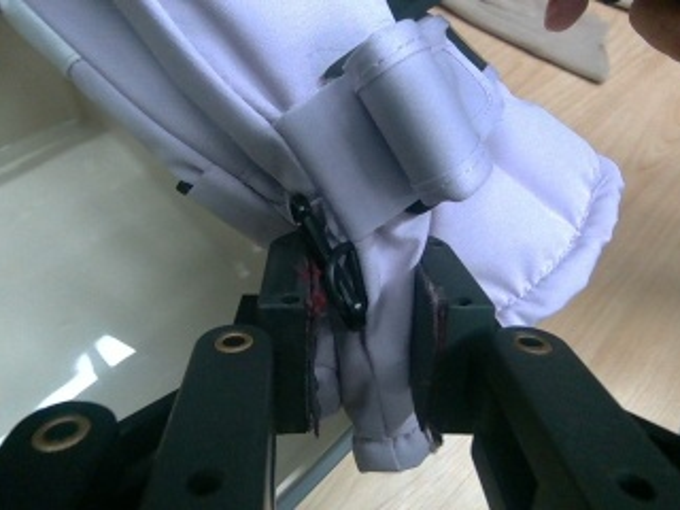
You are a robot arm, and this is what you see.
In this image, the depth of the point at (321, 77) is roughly 0.089 metres.
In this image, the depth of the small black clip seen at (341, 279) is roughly 0.090 metres.
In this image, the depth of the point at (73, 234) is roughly 0.254 metres.
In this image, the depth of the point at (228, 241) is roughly 0.272 metres.
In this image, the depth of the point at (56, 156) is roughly 0.273 metres.
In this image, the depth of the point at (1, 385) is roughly 0.213 metres.
